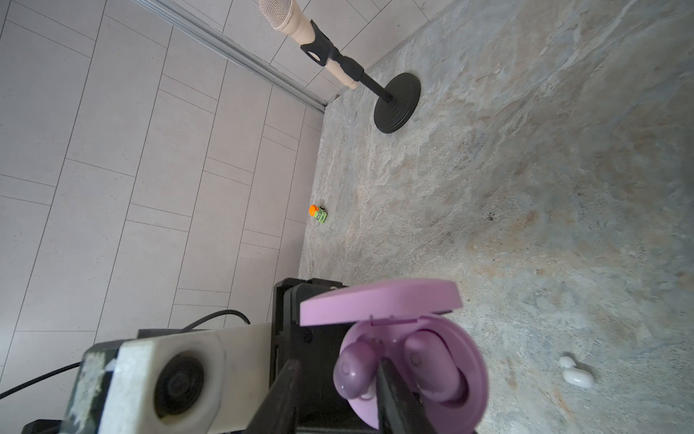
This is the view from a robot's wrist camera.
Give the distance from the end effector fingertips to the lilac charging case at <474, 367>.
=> Roughly 50 mm.
